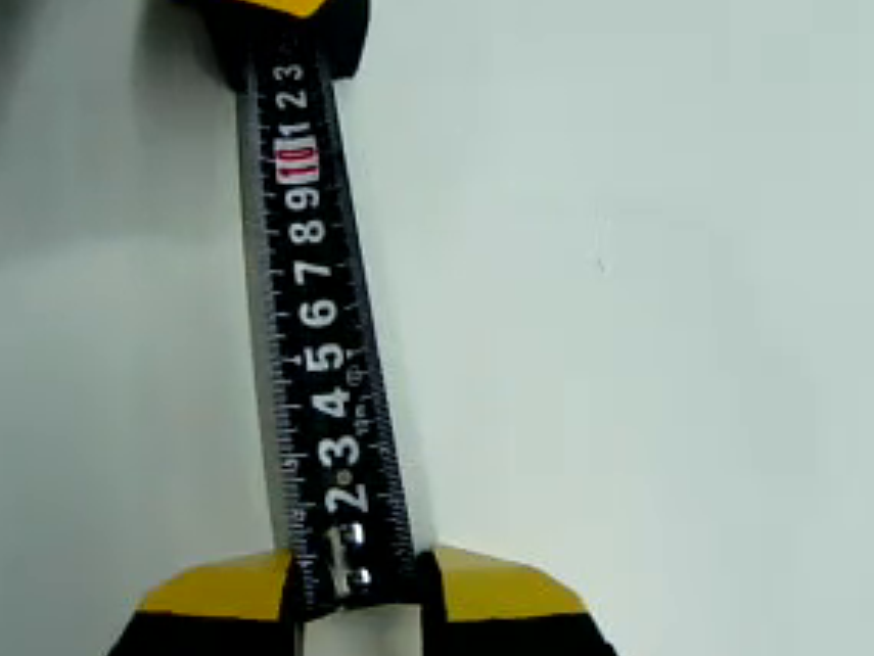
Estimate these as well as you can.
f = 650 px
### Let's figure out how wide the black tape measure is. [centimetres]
2 centimetres

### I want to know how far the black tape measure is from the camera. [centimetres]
12 centimetres

